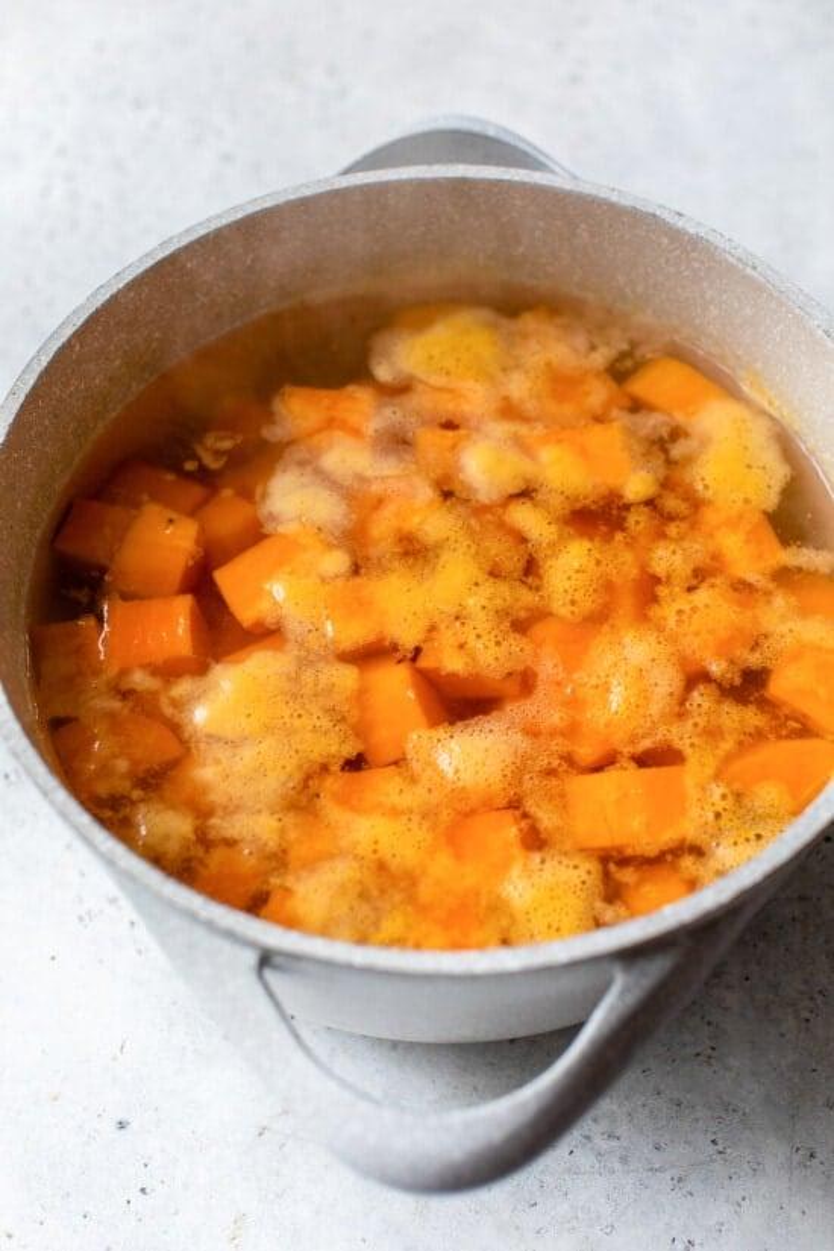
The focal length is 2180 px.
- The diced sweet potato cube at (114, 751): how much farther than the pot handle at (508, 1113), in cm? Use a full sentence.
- Relative to the pot handle at (508, 1113), the diced sweet potato cube at (114, 751) is further back by 12.5 centimetres.
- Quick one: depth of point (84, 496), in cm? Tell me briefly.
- The camera is separated from point (84, 496) by 71.3 centimetres.
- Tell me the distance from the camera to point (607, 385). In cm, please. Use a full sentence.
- The estimated depth of point (607, 385) from the camera is 74.5 centimetres.
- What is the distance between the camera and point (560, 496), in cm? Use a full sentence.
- Relative to the camera, point (560, 496) sits at a depth of 71.6 centimetres.
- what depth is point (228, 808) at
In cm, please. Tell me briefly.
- Looking through the camera, point (228, 808) is about 64.6 centimetres away.
